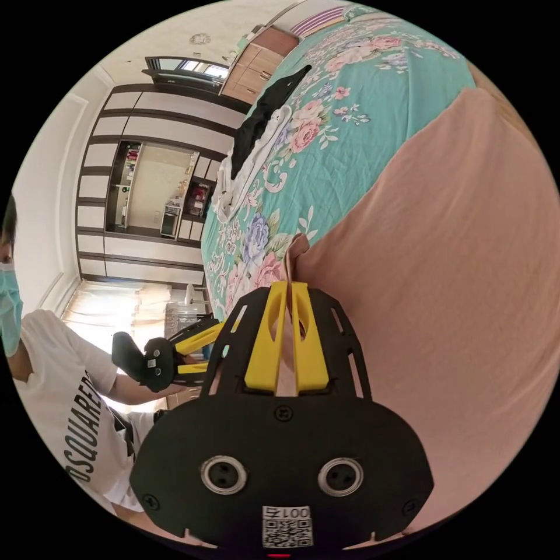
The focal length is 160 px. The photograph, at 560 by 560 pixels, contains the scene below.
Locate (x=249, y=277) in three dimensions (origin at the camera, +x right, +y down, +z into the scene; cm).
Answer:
(-7.4, -1.8, 37.4)

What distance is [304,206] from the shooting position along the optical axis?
24.9 centimetres

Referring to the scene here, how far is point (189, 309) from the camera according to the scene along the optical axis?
2957 mm

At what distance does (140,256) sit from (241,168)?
12.226 ft

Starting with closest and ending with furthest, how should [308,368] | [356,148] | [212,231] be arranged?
[308,368] < [356,148] < [212,231]

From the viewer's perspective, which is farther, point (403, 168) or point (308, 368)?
point (403, 168)

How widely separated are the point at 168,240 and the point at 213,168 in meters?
1.782

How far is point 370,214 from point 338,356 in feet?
0.509

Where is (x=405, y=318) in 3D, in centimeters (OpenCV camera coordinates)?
(10.9, 2.9, 11.9)

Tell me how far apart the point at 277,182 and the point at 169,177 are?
384.4cm

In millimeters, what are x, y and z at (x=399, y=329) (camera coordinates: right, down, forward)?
(105, 40, 122)

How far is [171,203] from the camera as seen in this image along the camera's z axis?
277.6 cm

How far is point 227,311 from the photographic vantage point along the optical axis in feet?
1.524

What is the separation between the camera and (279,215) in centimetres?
30.2

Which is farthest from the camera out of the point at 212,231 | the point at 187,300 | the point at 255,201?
the point at 187,300

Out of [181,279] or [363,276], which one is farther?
[181,279]

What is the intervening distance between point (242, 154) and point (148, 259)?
369.9 centimetres

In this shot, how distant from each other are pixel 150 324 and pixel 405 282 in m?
3.579

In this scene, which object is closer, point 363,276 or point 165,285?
point 363,276

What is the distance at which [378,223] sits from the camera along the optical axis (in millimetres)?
146

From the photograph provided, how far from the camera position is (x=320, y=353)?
2.78 inches

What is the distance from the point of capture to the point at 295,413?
4.4 centimetres

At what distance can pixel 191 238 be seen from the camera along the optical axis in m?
3.285
